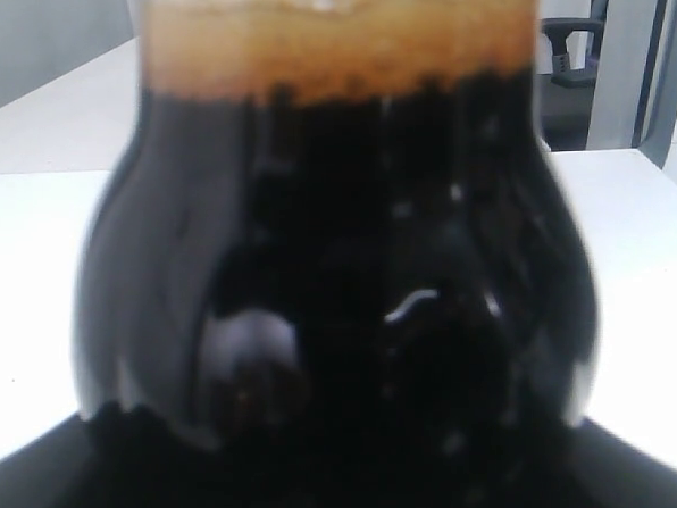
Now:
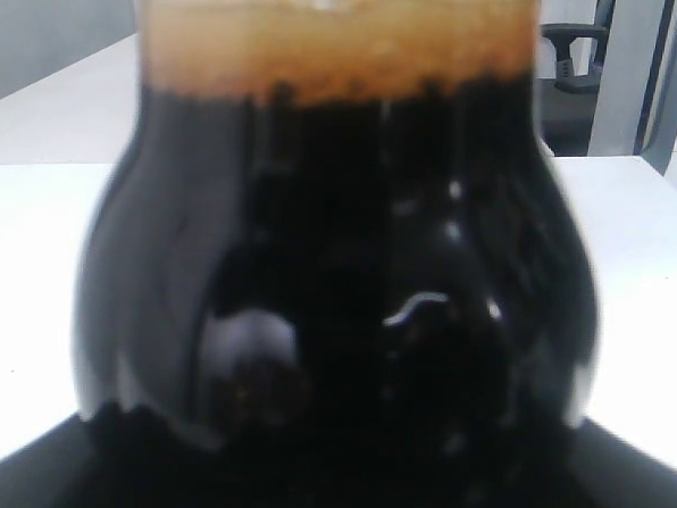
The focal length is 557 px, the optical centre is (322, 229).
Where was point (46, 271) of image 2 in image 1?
[47, 278]
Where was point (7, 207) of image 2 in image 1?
[8, 216]
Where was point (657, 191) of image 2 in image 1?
[655, 185]
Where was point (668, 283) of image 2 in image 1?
[666, 277]
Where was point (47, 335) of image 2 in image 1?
[49, 343]
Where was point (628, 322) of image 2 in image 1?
[626, 317]
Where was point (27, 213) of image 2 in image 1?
[28, 221]
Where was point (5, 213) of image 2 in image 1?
[6, 221]
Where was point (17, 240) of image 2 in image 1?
[19, 248]
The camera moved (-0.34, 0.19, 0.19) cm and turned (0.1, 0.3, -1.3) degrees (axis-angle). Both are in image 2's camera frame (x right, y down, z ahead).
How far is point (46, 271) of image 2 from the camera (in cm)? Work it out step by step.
Match in image 1: (47, 278)
Lens distortion: small
With the camera's turn undone = (47, 278) rotated by (-0.1, -0.3, 1.3) degrees = (42, 273)
Parallax in x = 42 - 46 = -4 px, too small to triangulate
Estimated depth ≈ 38.5 cm
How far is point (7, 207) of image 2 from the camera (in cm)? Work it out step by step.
Match in image 1: (8, 216)
Lens distortion: small
With the camera's turn undone = (8, 216) rotated by (-0.1, -0.3, 1.3) degrees = (5, 210)
Parallax in y = 210 - 207 = 3 px, too small to triangulate
Estimated depth ≈ 47.7 cm
